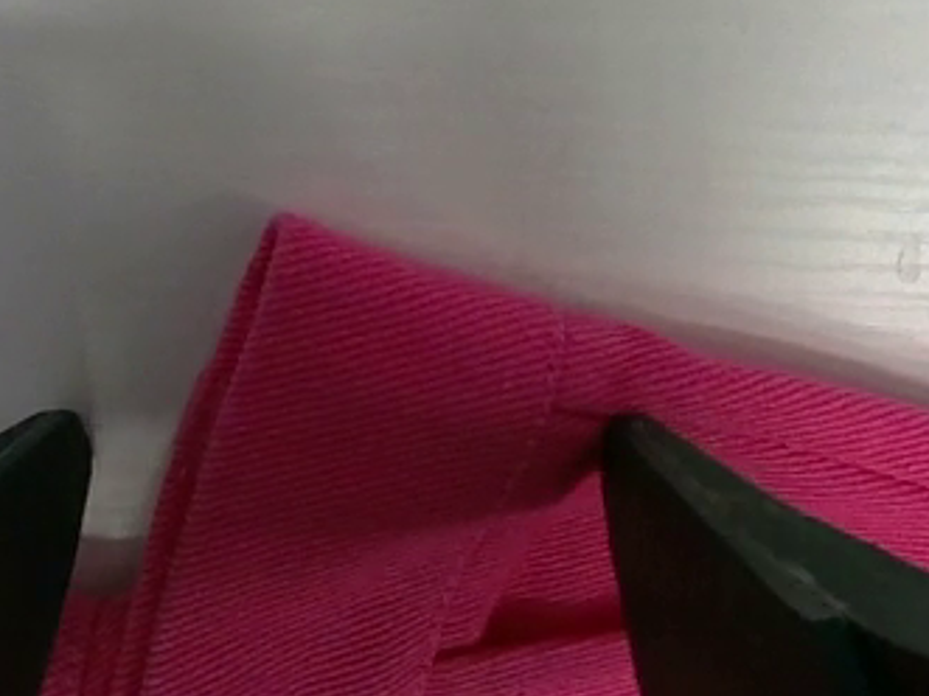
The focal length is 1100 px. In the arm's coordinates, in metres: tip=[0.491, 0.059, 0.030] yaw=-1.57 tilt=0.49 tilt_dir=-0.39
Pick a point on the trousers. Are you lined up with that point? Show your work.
Trousers: at (397, 630)
Going straight down, the gripper lands at: (344, 434)
Error right in the image ≈ 0.005 m
Error up in the image ≈ -0.027 m
Image right, in the arm's axes = (cos(yaw), sin(yaw)) = (cos(-1.57), sin(-1.57)) = (0.001, -1.000)
Image up, in the arm's axes = (-sin(yaw), cos(yaw)) = (1.000, 0.001)
Move = error right × image right + error up × image up = 0.005 × (0.001, -1.000) + (-0.027) × (1.000, 0.001) = (-0.027, -0.005) m
New position = tip + move = (0.491, 0.059) + (-0.027, -0.005) = (0.464, 0.054) m
Distance to move = √((-0.027)² + (-0.005)²) = 0.027 m
Lined up (within 0.02 m)? 0.027 ≥ 0.02, so no
